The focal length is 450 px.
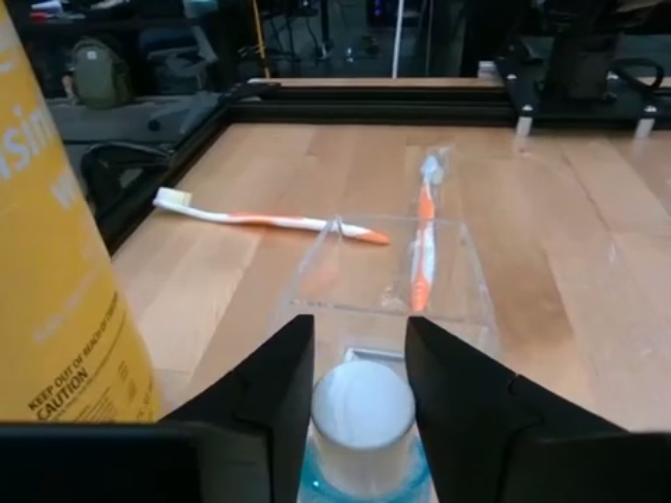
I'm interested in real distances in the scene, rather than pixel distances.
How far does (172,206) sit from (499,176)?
268 mm

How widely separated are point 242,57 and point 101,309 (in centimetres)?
224.6

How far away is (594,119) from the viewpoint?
0.439 meters

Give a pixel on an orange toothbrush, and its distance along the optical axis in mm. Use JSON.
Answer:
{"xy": [421, 249], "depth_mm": 299}

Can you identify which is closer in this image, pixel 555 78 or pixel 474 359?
pixel 474 359

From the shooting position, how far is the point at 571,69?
1.434ft

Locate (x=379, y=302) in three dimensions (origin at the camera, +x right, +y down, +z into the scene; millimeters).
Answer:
(25, 29, 262)

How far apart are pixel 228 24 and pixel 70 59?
187.8cm

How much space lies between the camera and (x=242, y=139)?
1.553 ft

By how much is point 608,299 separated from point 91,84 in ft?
11.769

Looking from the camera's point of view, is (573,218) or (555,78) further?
(555,78)

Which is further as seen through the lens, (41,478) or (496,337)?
(496,337)

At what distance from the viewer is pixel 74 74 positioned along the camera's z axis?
308.7cm

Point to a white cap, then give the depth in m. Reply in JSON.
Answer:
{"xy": [359, 414], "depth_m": 0.097}

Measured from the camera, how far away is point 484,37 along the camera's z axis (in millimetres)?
868

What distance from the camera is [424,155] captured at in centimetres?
42.1

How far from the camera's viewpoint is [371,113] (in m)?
0.491

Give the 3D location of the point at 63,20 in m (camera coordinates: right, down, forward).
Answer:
(-1.013, -0.861, 1.634)

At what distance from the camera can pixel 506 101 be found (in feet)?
1.645
